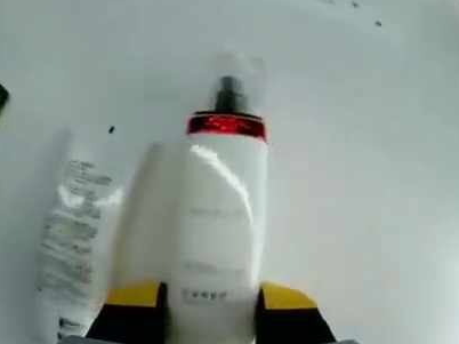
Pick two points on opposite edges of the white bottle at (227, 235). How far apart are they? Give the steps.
True span ≈ 3.4 cm
Edge pixels: (177, 231), (262, 239)
Span in pixels = √((262 − 177)² + (239 − 231)²) = 85 px
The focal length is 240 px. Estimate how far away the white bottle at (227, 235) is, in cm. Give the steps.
Distance = focal length × true span ÷ span in pixels = 240 × 3.4 ÷ 85 = 9.6 cm
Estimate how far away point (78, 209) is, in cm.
12.3
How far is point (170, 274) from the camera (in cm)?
9.1
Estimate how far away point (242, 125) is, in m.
0.101
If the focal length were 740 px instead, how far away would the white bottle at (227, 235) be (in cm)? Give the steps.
Distance = focal length × true span ÷ span in pixels = 740 × 3.4 ÷ 85 = 29.6 cm
